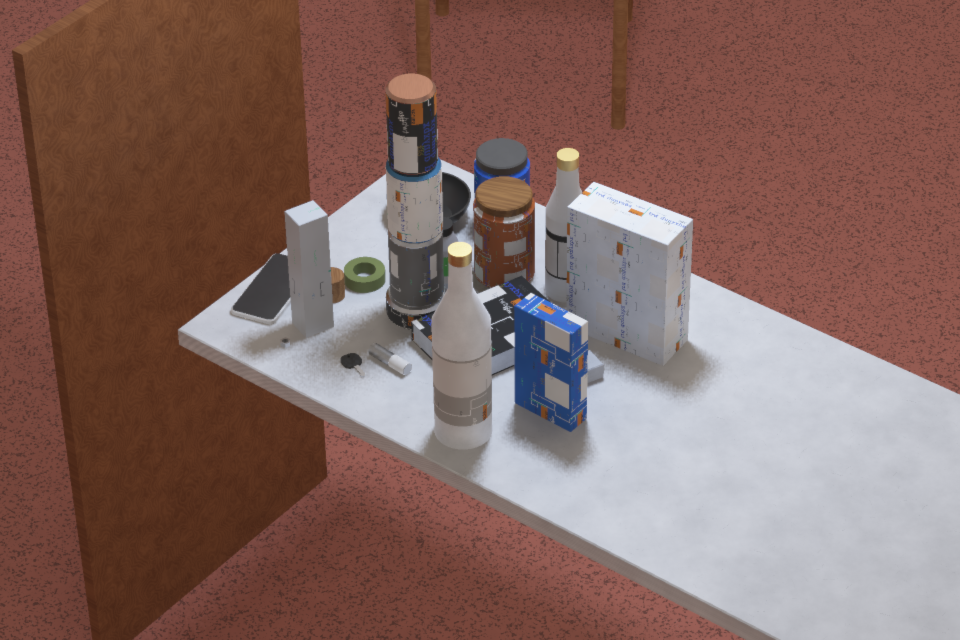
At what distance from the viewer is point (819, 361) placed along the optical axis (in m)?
3.913

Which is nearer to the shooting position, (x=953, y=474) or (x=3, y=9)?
(x=953, y=474)

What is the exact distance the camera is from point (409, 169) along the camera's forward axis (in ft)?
12.502

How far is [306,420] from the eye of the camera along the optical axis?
15.737ft

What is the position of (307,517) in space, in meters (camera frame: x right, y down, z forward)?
(-0.288, 0.329, 4.845)

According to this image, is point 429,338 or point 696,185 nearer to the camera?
point 429,338

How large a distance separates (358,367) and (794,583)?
0.692 meters

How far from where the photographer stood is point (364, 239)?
13.561ft

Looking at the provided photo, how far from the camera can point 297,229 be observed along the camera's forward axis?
3850 millimetres

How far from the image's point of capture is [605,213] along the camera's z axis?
3.832 m

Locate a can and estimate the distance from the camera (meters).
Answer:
(415, 204), 3.842 meters

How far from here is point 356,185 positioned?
556.2 centimetres

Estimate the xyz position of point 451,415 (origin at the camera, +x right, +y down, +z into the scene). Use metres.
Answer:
(-0.037, 0.123, 3.750)

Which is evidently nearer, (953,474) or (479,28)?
(953,474)

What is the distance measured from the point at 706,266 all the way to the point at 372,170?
2.286 feet

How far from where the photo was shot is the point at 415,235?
3874mm

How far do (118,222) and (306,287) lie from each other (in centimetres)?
39.8

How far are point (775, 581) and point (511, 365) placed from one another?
1.728 ft
